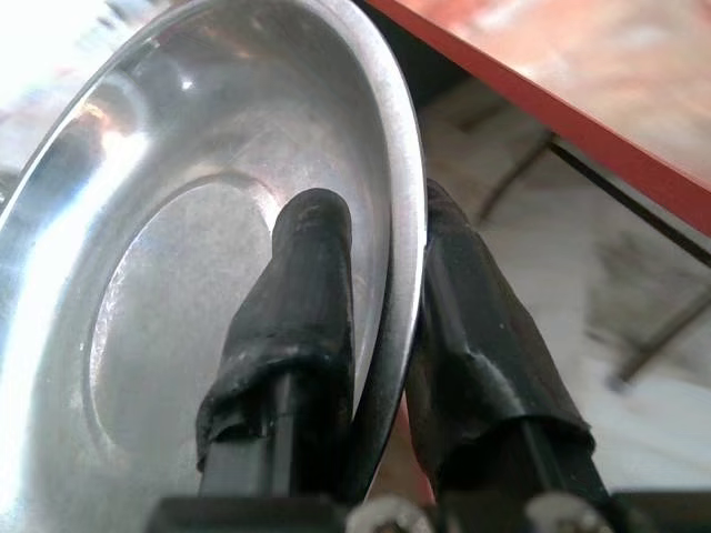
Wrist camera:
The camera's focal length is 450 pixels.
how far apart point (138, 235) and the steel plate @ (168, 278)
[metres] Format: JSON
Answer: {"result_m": 0.032}
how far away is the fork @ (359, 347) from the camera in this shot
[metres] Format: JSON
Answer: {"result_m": null}
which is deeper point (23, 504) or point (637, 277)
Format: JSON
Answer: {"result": "point (637, 277)"}
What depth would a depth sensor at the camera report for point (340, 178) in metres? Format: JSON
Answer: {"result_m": 0.117}
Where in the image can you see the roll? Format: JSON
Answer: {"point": null}
